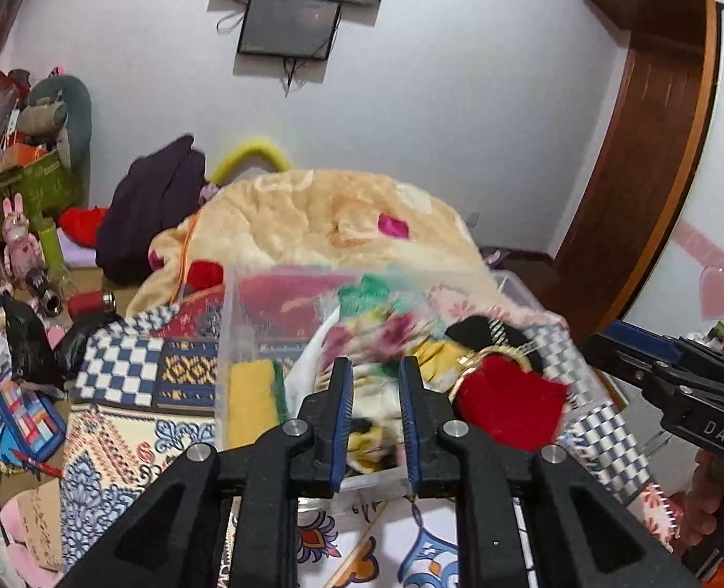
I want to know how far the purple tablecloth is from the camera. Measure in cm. Not in the image.
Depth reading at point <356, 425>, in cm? About 13.9 cm.
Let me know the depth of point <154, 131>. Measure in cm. About 111.5 cm.
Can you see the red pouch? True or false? True.
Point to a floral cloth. <374, 346>
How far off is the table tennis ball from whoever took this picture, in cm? Table tennis ball not found.
